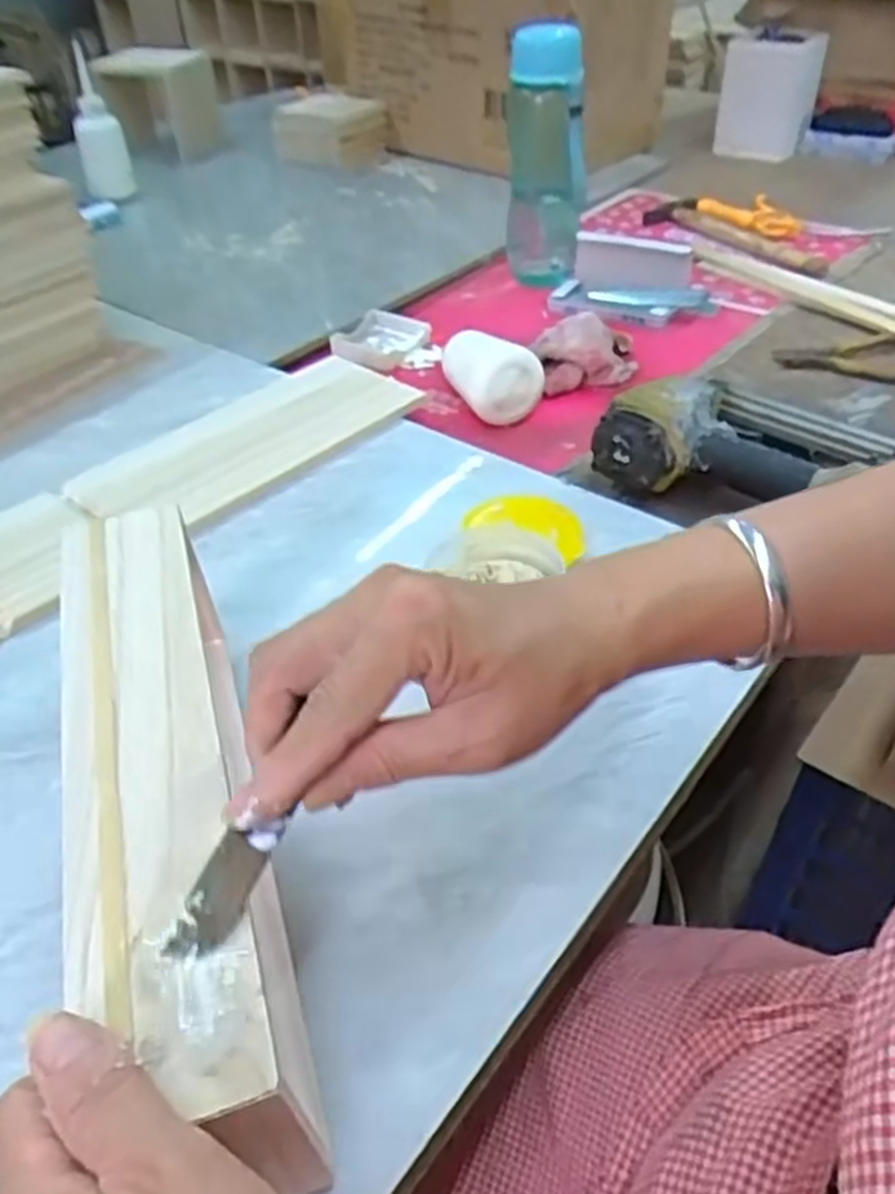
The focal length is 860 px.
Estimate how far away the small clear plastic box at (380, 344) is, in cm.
84.8
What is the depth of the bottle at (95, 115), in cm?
110.9
